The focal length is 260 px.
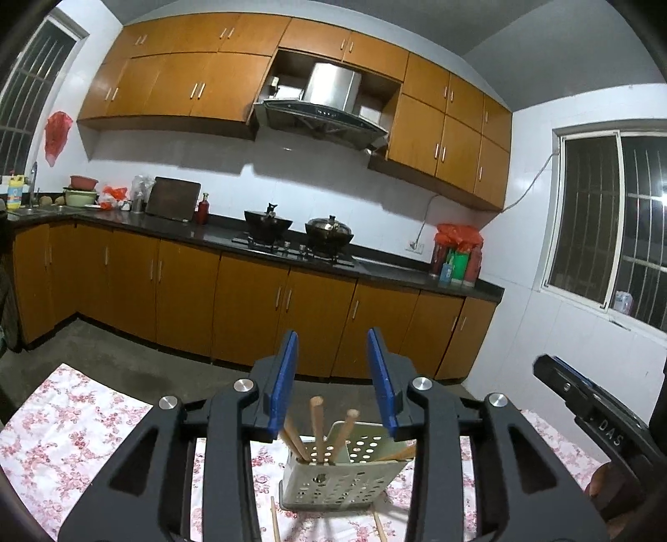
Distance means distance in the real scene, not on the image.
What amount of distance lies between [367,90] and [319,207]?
104.7cm

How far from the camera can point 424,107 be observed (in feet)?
4.886

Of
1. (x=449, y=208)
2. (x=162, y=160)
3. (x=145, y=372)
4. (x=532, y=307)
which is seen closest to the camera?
(x=145, y=372)

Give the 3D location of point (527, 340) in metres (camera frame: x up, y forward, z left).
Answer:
(-0.476, 1.332, -1.323)

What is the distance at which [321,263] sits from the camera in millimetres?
1414

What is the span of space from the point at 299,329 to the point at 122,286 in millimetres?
1149

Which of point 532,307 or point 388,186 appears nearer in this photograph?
point 532,307

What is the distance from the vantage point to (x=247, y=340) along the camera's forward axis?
1403mm

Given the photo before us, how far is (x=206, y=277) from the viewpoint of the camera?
1.283m

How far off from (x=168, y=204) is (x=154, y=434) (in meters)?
2.013

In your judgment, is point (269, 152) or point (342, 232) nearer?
point (342, 232)

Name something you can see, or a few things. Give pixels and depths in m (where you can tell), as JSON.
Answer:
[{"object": "kitchen counter", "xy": [233, 245], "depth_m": 1.306}, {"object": "pink floral cloth", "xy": [71, 421]}, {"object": "pale perforated utensil holder", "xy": [334, 480], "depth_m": 0.213}]

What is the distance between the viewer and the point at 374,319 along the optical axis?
1.515m

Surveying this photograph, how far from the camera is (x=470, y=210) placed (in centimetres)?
212.6

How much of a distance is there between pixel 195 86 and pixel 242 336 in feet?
5.423

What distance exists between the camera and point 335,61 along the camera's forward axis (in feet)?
4.342

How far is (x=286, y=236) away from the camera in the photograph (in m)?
1.836

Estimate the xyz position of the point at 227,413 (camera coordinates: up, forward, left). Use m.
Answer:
(-0.045, 0.067, 0.033)
